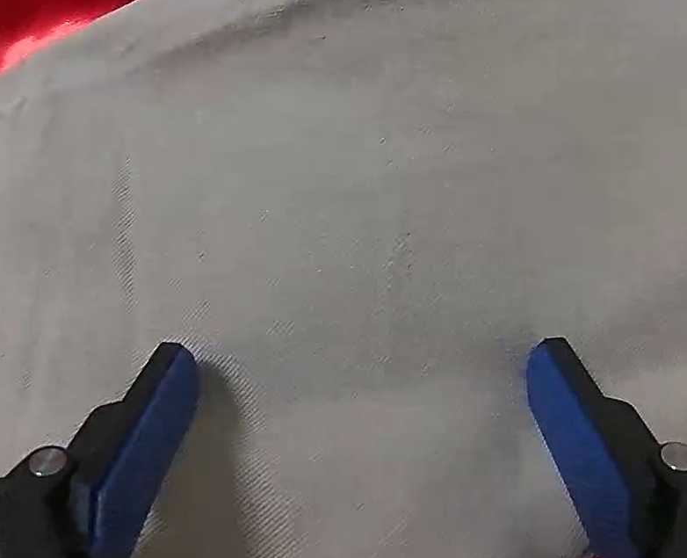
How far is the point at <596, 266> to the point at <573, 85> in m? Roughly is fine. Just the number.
0.04
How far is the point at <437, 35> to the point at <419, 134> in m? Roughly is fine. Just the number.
0.03
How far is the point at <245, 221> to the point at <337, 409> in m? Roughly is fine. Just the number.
0.05
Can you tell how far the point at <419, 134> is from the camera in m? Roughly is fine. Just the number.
0.12
